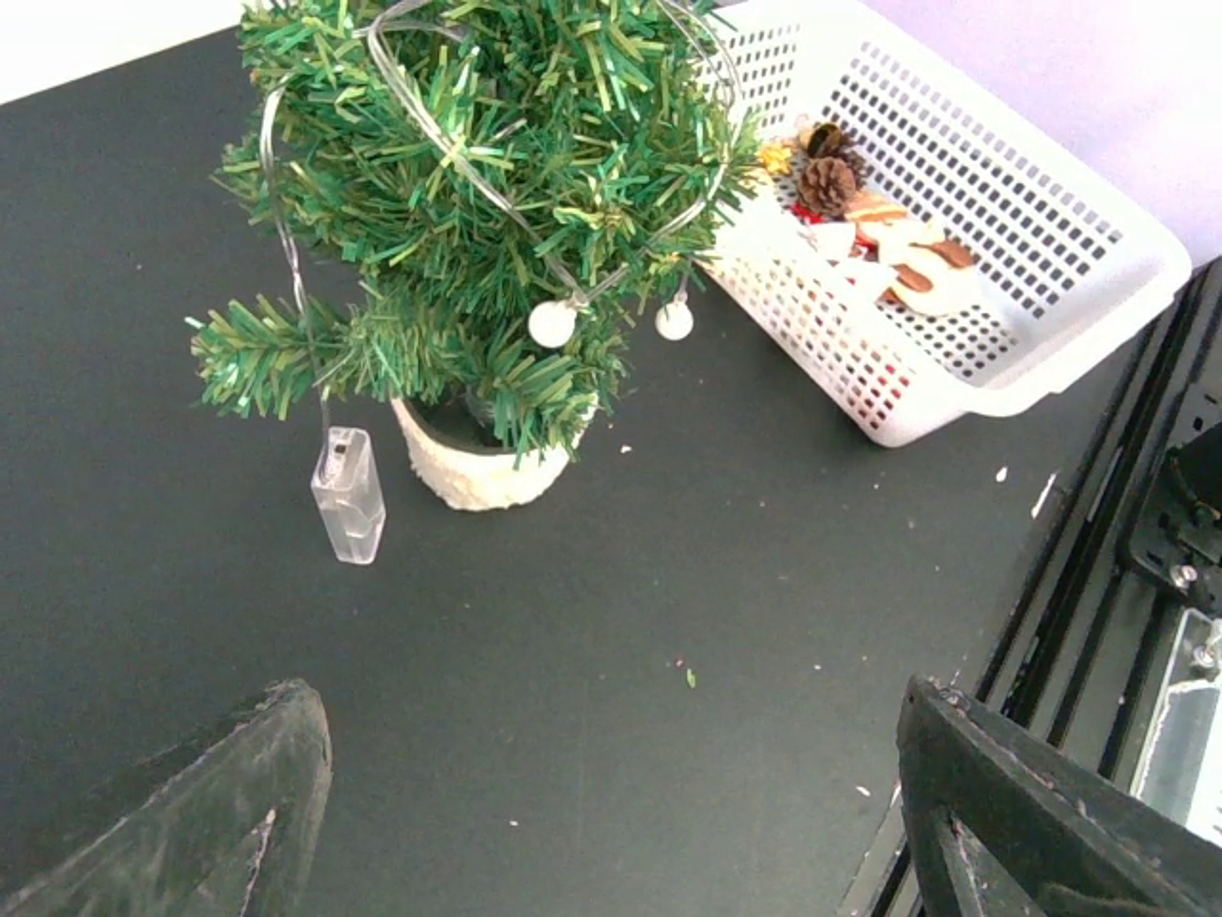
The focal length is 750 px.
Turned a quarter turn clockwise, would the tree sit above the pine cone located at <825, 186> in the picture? Yes.
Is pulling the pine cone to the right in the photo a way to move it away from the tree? Yes.
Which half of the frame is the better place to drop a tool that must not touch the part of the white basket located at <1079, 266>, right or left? Left.
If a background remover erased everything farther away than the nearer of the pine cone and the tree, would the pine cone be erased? Yes.
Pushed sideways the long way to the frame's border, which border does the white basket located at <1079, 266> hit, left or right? Left.
